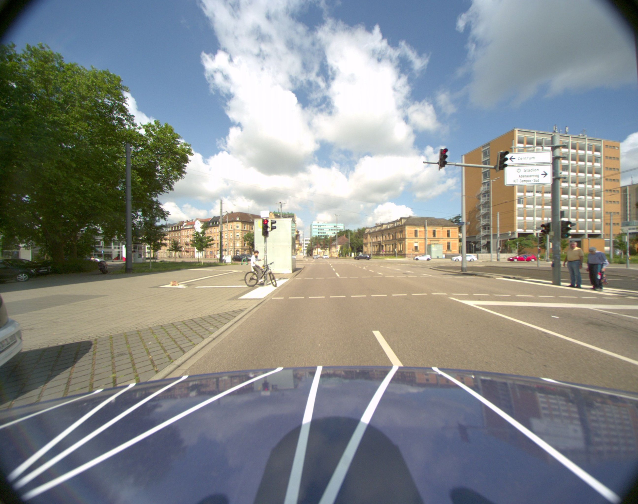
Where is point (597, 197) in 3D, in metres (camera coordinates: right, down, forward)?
(90.13, -18.37, 72.97)

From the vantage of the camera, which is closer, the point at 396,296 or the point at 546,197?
the point at 396,296

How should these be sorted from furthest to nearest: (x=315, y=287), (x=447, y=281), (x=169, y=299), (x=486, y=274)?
1. (x=486, y=274)
2. (x=447, y=281)
3. (x=315, y=287)
4. (x=169, y=299)

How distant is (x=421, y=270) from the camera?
2070cm

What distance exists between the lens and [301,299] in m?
8.19

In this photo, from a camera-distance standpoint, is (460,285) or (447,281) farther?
(447,281)

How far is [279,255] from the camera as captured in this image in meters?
16.9

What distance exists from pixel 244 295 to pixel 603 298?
43.7 ft

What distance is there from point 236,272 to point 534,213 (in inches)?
3444

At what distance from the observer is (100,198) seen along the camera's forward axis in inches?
712

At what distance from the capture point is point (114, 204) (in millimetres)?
18926

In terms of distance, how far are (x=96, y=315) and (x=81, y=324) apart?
1.04m

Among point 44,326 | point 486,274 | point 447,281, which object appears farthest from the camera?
point 486,274

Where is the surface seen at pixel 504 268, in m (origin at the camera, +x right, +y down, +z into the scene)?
(19.28, 1.48, 23.48)

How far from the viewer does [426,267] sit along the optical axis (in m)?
26.2

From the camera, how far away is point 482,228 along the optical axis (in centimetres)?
7433

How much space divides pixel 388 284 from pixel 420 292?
7.54 feet

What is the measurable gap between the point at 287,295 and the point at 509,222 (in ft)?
274

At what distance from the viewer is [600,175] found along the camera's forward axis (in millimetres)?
72999

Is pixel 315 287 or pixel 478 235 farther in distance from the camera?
pixel 478 235

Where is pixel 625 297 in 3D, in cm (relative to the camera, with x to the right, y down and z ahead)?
(1108, 157, 814)

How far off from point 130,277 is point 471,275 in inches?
917

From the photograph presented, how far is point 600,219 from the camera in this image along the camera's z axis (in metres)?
73.1
